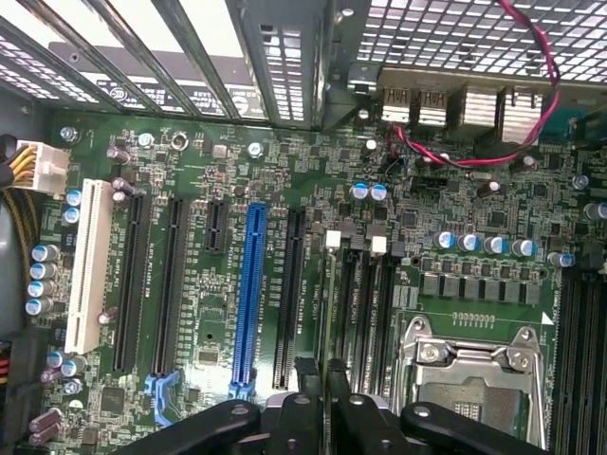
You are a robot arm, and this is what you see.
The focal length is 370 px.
the point at (371, 248) depth (from camera)	176 mm
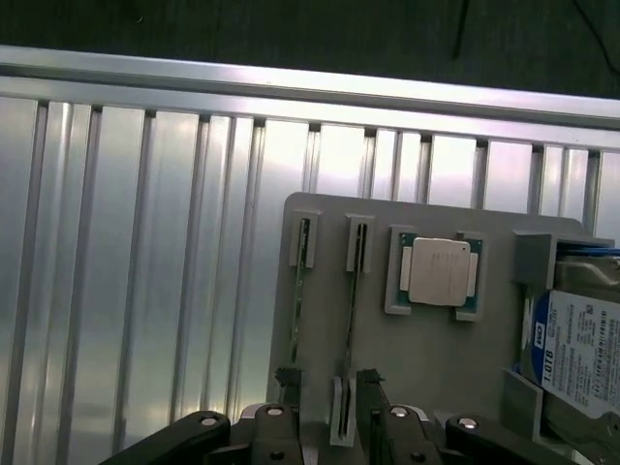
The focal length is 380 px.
the point at (152, 78) depth (from camera)	273 mm
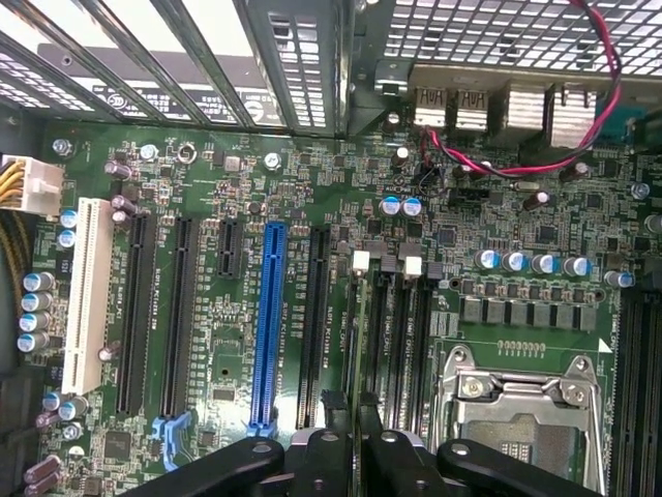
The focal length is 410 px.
the point at (220, 293) depth (from camera)	188 mm
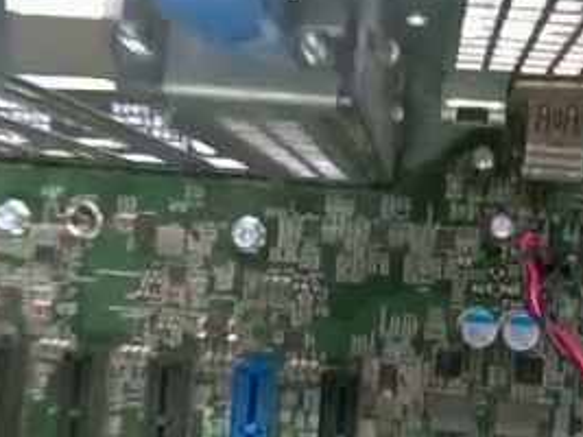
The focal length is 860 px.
the point at (221, 132) depth (from camera)	126 mm
